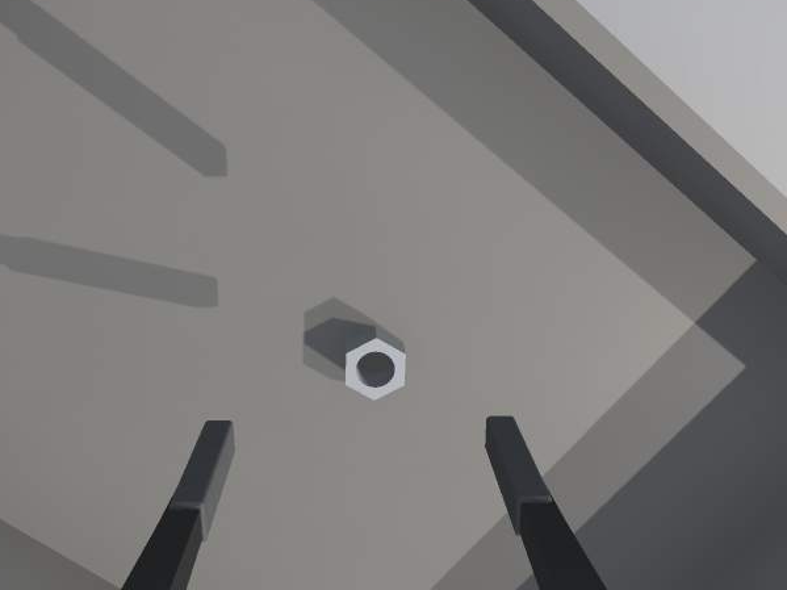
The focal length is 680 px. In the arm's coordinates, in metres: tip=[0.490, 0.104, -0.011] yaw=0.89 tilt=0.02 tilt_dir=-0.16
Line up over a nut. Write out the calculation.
Nut: at (376, 380)
Where the gripper would land: (357, 357)
Error right in the picture ≈ 0.005 m
Error up in the picture ≈ -0.009 m
Picture right, in the arm's axes = (cos(yaw), sin(yaw)) = (cos(0.89), sin(0.89)) = (0.629, 0.777)
Picture up, in the arm's axes = (-sin(yaw), cos(yaw)) = (-0.777, 0.629)
Move = error right · picture right + error up · picture up = 0.005 · (0.629, 0.777) + (-0.009) · (-0.777, 0.629) = (0.010, -0.002) m
Goal = tip + move = (0.490, 0.104) + (0.010, -0.002) = (0.500, 0.102) m
Distance to move = √(0.010² + (-0.002)²) = 0.010 m
Lined up before moving (within 0.02 m)? 0.010 < 0.02, so yes
